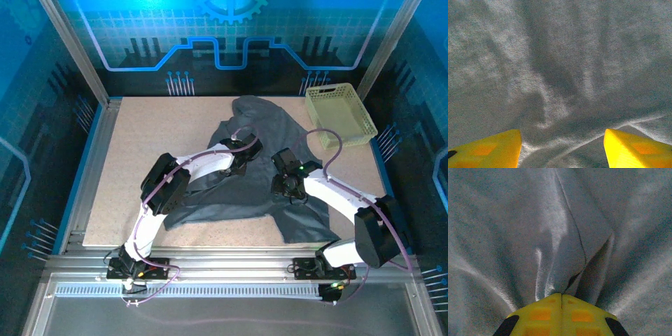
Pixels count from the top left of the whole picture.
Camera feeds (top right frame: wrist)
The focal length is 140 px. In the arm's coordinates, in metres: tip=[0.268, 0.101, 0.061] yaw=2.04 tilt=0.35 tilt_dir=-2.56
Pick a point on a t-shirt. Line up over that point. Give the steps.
T-shirt: pixel (563, 70)
Going straight down, the gripper lands at: (564, 113)
Error right in the picture ≈ 0.000 m
Error up in the picture ≈ 0.045 m
Picture right, in the arm's axes = (cos(yaw), sin(yaw)) = (cos(2.04), sin(2.04)) = (-0.452, 0.892)
Picture up, in the arm's axes = (-sin(yaw), cos(yaw)) = (-0.892, -0.452)
Move = error right * picture right + error up * picture up = 0.000 * (-0.452, 0.892) + 0.045 * (-0.892, -0.452) = (-0.040, -0.020) m
Goal = tip + move = (0.268, 0.101) + (-0.040, -0.020) = (0.228, 0.081) m
Distance to move = sqrt((-0.040)^2 + (-0.020)^2) = 0.045 m
Lined up to begin with (within 0.02 m)? 0.045 >= 0.02, so no
